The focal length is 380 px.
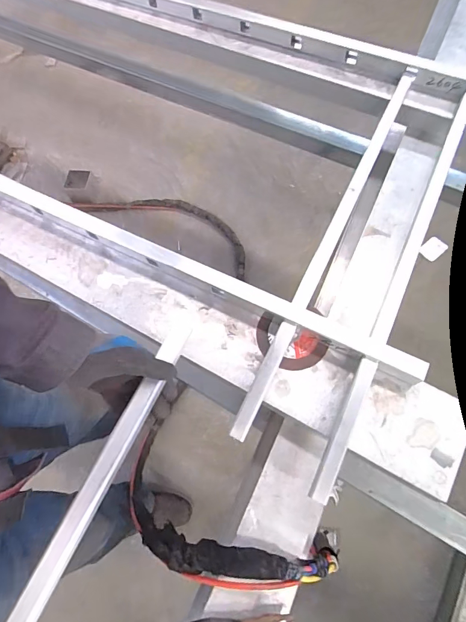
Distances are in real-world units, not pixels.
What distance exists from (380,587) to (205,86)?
1.562 m

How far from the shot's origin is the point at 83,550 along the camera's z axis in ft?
2.314

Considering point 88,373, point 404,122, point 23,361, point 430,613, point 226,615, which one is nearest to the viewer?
point 23,361

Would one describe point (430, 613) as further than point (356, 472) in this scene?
Yes

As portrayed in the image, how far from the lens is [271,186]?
1616mm

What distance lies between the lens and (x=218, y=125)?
1.658 meters

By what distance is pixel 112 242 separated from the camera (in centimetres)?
72.6

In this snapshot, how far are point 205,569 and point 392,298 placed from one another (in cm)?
51.7

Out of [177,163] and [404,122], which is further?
[177,163]

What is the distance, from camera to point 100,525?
739 millimetres

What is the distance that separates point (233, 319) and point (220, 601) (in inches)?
16.86

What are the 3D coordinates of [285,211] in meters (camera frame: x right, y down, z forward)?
(0.215, -0.412, 1.563)

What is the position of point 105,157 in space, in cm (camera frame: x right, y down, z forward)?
(-56.6, -67.8, 167.2)

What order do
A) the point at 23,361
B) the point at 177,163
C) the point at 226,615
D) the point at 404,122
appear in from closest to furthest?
1. the point at 23,361
2. the point at 226,615
3. the point at 404,122
4. the point at 177,163

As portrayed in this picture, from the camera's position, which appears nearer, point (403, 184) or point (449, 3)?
point (403, 184)

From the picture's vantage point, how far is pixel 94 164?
1.656 metres

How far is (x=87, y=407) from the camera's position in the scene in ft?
2.525

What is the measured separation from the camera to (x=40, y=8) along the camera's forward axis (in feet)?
3.845

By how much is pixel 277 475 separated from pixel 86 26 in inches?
52.45

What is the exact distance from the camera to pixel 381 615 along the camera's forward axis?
1.105 m

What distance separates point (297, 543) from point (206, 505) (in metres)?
0.702

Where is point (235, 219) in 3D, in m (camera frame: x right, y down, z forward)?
(0.011, -0.380, 1.574)

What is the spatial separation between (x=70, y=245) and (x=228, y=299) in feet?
1.090
